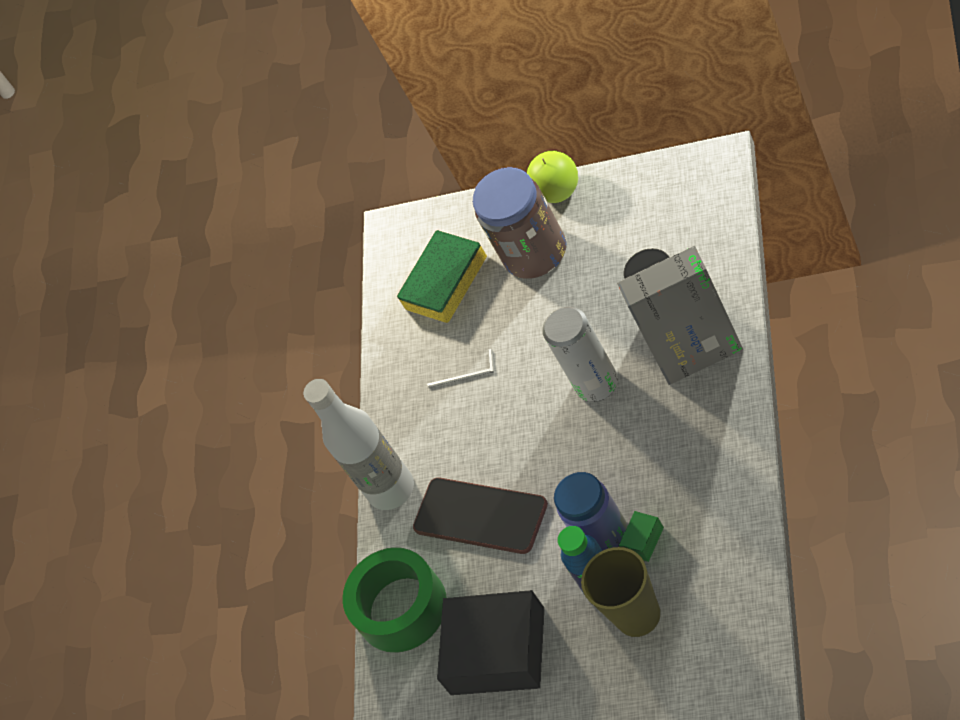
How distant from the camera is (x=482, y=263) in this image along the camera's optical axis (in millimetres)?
2953

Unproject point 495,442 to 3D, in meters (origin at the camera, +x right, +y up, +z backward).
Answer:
(0.018, -0.097, -2.815)

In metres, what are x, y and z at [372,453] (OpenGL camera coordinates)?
(-0.122, -0.106, -2.723)

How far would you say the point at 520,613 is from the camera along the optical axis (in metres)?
2.631

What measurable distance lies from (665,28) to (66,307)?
1436 millimetres

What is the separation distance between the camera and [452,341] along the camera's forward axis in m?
2.911

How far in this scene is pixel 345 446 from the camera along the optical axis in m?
2.698

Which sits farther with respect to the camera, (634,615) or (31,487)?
(31,487)

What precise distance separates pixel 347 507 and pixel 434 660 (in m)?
1.156

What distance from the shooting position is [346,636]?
12.168 ft

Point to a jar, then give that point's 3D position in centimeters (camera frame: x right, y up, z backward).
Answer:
(590, 509), at (12.0, -16.2, -260.7)

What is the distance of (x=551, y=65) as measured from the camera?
3329mm

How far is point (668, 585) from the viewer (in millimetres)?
2643

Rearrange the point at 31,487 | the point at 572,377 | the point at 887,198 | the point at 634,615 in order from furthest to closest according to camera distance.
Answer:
the point at 31,487 → the point at 887,198 → the point at 572,377 → the point at 634,615

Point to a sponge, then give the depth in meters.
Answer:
(442, 276), 2.927 meters

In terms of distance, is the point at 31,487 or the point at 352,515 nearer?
the point at 352,515

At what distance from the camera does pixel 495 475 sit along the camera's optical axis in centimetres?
279.1

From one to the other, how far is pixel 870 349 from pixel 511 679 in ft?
4.093

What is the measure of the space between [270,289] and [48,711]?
2.661 feet
